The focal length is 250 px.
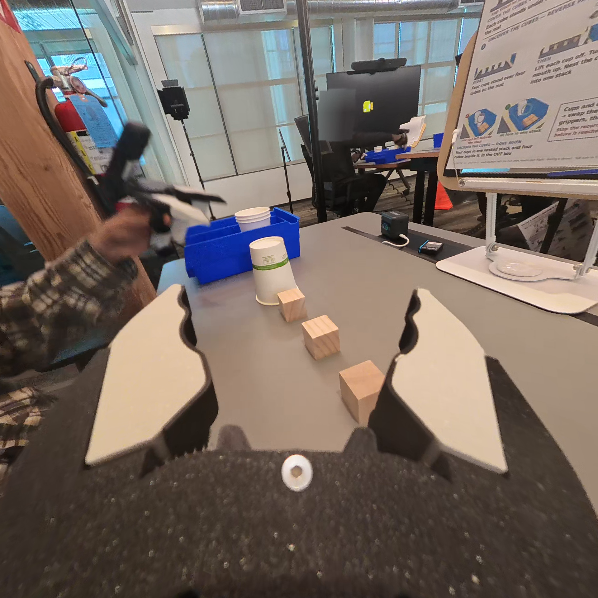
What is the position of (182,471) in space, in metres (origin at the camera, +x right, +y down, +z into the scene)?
(-0.023, 0.034, 0.049)

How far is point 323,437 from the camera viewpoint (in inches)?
9.79

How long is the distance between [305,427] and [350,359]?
0.358 feet

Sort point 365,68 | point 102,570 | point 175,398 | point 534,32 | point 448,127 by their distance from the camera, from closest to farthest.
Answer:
point 102,570, point 175,398, point 534,32, point 448,127, point 365,68

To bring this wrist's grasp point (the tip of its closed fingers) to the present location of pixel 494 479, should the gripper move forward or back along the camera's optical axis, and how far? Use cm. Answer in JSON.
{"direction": "back", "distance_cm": 9.1}

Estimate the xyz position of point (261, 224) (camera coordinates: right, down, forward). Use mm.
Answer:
(-94, -184, 620)

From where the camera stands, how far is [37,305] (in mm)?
373

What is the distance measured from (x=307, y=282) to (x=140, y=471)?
0.496m

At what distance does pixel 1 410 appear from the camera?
302 millimetres

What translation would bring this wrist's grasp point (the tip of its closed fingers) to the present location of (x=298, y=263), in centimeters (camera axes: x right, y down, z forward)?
(0.0, -8.1, 49.5)

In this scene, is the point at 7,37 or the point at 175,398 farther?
the point at 7,37

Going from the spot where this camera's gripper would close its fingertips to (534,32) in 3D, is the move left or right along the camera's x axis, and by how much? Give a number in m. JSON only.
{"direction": "right", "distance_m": 0.307}

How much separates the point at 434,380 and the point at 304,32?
1.598 m

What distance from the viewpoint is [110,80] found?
11.508ft

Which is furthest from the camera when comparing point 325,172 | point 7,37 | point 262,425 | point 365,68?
point 365,68

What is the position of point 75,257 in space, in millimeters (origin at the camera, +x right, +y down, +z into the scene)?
(-340, -63, 383)

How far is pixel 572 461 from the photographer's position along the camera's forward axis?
0.662 ft

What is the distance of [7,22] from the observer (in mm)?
573

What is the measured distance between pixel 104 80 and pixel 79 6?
744 millimetres

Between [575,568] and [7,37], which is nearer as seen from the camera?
[575,568]

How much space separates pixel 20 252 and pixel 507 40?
335.4cm

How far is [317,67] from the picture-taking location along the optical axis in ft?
15.217

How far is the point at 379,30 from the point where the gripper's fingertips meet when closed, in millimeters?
6704

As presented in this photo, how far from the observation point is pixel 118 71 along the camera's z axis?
348.0 cm

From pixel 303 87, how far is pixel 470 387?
238.72 inches

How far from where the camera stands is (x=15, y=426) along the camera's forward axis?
0.981ft

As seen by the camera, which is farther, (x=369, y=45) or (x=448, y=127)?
(x=369, y=45)
